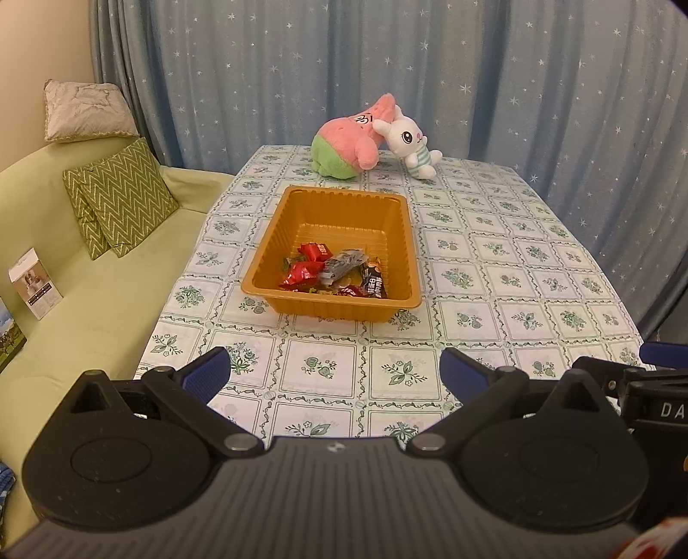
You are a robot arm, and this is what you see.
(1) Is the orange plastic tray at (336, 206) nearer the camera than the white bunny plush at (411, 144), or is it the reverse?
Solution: The orange plastic tray, it seems.
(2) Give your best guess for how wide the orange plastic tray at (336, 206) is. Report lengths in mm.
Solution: It's about 213 mm across.
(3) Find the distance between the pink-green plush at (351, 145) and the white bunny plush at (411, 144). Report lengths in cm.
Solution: About 14.4 cm apart.
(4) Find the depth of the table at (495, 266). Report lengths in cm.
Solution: 50.9 cm, roughly.
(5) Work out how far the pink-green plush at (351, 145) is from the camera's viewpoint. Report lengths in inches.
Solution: Close to 25.6 in.
